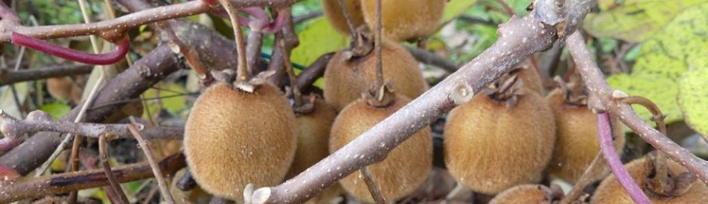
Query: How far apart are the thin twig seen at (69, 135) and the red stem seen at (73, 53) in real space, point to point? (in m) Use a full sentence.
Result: The thin twig seen at (69, 135) and the red stem seen at (73, 53) are 0.067 m apart.
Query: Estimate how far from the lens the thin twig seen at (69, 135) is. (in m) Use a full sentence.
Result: The estimated depth of the thin twig seen at (69, 135) from the camera is 0.509 m.
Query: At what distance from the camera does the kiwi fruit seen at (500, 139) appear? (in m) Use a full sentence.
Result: The kiwi fruit seen at (500, 139) is at a depth of 0.481 m.
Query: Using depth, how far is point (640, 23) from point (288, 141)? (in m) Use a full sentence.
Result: The straight-line distance between point (640, 23) and point (288, 141) is 0.283 m.
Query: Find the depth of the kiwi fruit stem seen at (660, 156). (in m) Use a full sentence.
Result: Judging by eye, the kiwi fruit stem seen at (660, 156) is 0.432 m from the camera.
